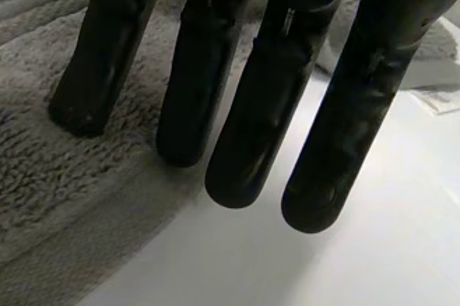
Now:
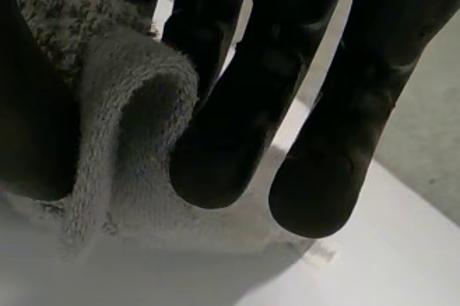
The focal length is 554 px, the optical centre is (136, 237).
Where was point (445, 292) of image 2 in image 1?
out of view
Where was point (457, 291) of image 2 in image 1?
out of view
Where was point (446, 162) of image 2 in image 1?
out of view
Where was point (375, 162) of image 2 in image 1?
out of view
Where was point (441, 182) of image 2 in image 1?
out of view
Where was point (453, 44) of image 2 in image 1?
out of view
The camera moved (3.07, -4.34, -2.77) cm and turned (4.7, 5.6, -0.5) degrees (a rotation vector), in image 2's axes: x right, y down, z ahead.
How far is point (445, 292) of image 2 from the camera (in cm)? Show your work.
Same point in image 1: out of view, so can't triangulate
Depth ≈ 41.1 cm
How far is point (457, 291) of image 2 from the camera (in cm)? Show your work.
Same point in image 1: out of view, so can't triangulate
Depth ≈ 42.4 cm
